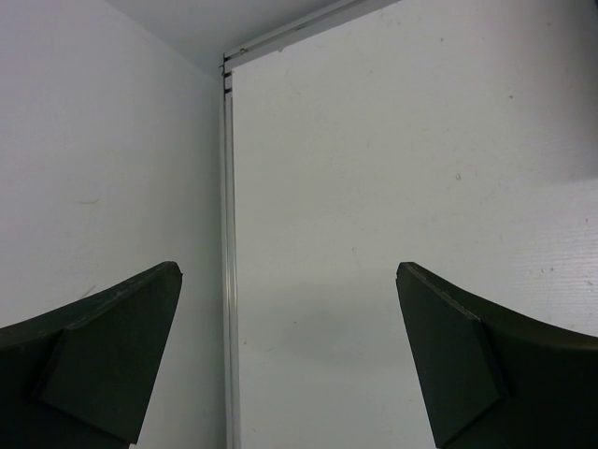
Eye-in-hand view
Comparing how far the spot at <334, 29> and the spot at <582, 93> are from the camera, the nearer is the spot at <582, 93>.
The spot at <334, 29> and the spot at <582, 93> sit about 30.4 cm from each other.
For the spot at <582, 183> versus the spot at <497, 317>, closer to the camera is the spot at <497, 317>.
